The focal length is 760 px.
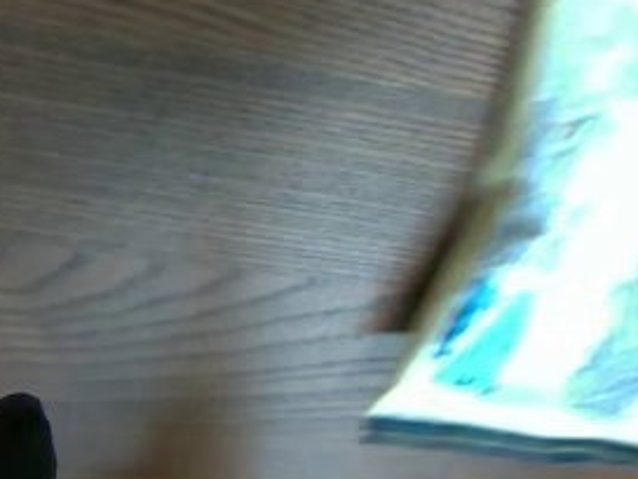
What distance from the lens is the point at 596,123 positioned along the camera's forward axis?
0.975 feet

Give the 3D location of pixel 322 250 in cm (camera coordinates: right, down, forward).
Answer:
(0.3, 0.4, 32.8)

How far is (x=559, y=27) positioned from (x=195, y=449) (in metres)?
0.257

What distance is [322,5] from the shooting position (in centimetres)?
27.3

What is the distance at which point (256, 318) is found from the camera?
0.346 meters

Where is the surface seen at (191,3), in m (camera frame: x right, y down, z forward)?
(-0.045, -0.084, 0.273)

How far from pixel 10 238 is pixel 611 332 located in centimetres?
26.5

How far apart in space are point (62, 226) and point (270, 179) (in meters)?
0.084

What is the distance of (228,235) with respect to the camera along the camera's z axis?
323 millimetres

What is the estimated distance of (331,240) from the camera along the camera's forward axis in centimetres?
32.6

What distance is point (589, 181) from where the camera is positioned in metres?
0.311

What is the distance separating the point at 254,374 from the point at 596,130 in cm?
18.7

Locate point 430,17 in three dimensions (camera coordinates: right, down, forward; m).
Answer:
(0.041, -0.082, 0.275)

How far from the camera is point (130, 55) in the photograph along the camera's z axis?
0.930 ft

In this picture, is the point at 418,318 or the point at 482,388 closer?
the point at 418,318

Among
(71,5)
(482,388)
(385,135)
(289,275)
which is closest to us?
(71,5)

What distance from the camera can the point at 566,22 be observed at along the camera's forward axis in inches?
10.84

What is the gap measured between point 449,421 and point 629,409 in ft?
0.308

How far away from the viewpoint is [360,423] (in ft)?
1.246

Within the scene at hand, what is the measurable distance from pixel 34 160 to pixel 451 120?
0.160m

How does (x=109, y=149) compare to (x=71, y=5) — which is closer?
(x=71, y=5)

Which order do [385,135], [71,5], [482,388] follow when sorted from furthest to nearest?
[482,388] → [385,135] → [71,5]
